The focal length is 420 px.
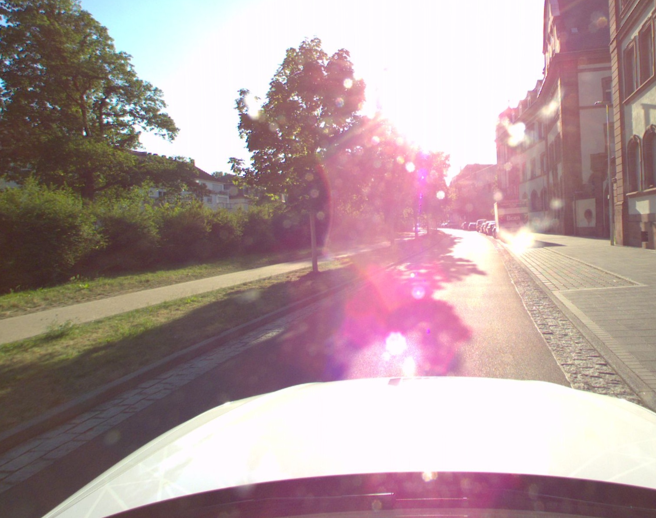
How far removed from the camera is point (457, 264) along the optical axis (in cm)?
1466

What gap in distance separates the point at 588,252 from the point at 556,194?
84.4 ft

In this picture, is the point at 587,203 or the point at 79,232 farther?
the point at 587,203

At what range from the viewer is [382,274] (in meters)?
13.5

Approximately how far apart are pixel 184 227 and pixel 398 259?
8.55m

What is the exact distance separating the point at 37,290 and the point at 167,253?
19.1 ft

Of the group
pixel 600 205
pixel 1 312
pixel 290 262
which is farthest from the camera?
pixel 600 205

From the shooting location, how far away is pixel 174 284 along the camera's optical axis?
1278cm

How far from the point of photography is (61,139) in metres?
43.1

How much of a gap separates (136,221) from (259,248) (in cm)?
736

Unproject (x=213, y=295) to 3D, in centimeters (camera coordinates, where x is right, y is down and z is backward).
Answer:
(-232, 74, -988)

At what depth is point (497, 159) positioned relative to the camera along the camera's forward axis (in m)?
65.1

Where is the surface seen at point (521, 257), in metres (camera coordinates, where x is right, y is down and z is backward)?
(8.01, 0.00, -16.14)

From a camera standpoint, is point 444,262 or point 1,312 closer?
point 1,312

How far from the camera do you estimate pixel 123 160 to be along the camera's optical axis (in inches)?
1797

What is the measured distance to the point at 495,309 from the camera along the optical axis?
687 centimetres

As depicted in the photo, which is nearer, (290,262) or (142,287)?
(142,287)

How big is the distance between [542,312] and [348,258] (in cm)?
1239

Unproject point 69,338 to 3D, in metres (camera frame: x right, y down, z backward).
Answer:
(-3.45, 1.04, -6.88)

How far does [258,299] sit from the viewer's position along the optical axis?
9.33 m

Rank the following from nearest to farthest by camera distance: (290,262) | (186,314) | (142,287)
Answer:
(186,314) → (142,287) → (290,262)

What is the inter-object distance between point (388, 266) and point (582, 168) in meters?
25.7

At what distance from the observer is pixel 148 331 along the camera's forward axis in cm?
692
